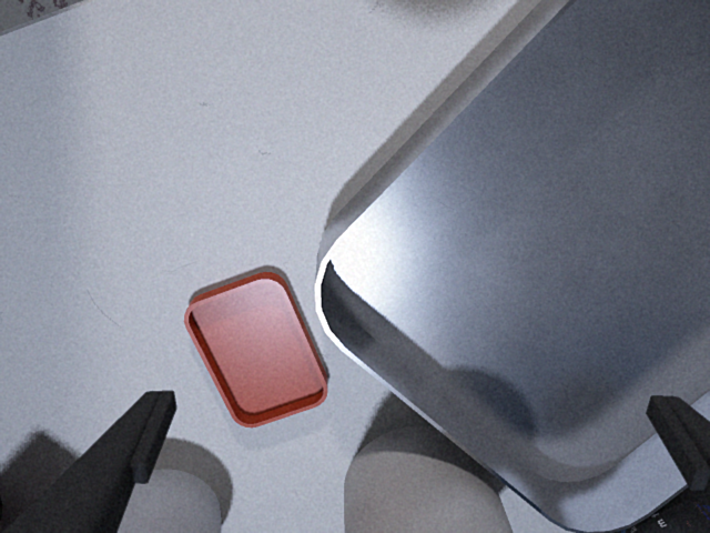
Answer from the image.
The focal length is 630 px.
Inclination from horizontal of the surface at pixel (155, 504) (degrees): 87 deg
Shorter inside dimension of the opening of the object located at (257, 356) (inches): 2 in
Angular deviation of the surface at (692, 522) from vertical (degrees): 0 deg
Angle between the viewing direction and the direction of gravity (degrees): 20 deg
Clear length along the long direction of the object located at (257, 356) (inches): 3 in
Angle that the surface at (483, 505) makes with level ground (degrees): 90 deg
